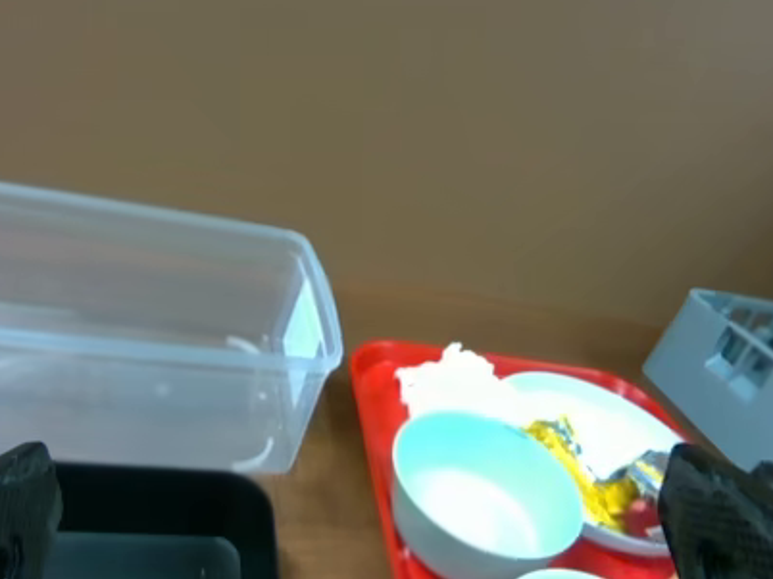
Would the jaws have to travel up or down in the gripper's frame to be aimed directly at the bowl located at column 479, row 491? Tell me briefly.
Shift down.
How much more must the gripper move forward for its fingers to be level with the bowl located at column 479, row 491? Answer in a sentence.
Only counting the approach direction, the bowl located at column 479, row 491 is forward of the fingertip plane by 24.2 centimetres.
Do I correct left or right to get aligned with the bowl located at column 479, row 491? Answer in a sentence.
The side of the gripper that the bowl located at column 479, row 491 is on is the right.
